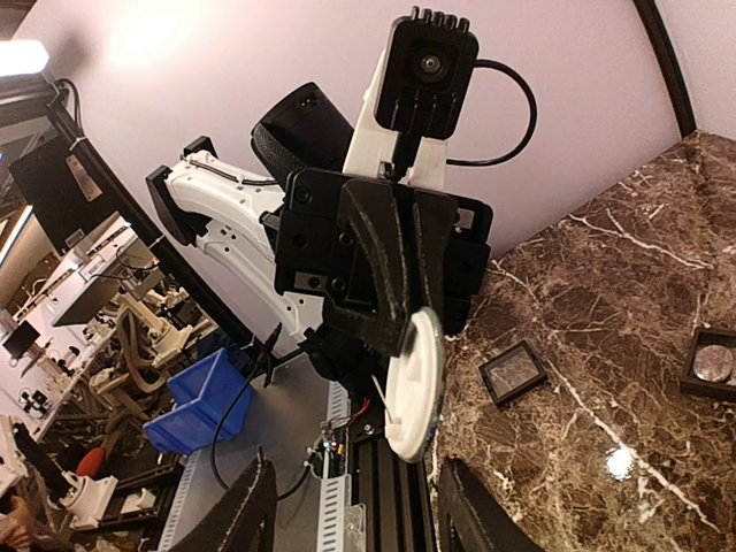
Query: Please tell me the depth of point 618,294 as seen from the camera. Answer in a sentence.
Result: The z-distance from the camera to point 618,294 is 42.3 cm.
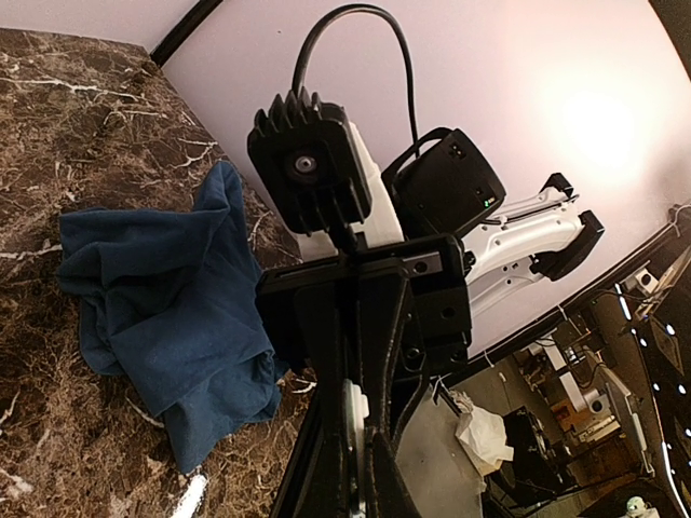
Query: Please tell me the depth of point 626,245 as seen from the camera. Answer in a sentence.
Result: The z-distance from the camera to point 626,245 is 63.7 cm.
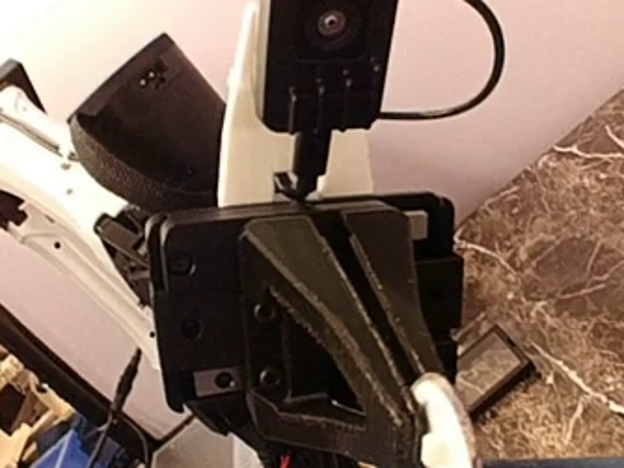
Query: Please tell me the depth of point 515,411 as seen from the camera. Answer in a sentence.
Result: The z-distance from the camera to point 515,411 is 44.1 cm.
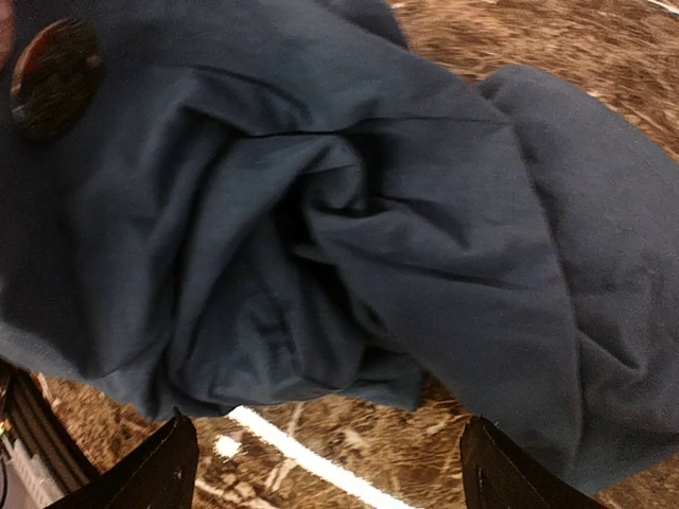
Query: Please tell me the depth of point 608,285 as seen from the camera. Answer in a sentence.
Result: The z-distance from the camera to point 608,285 is 14.8 cm.
